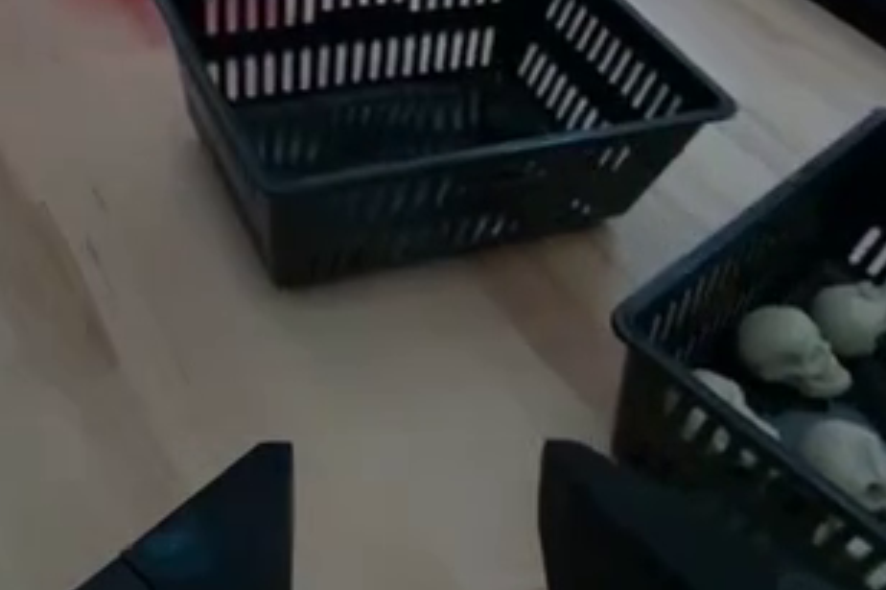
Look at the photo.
**Before I go further, how long is the pale skull at (786, 352) in mm?**
~30 mm

**Is the pale skull at (786, 352)'s width under 10 mm? (yes/no)**
No

**Distance of the pale skull at (786, 352) from the lens in mm?**
~266 mm

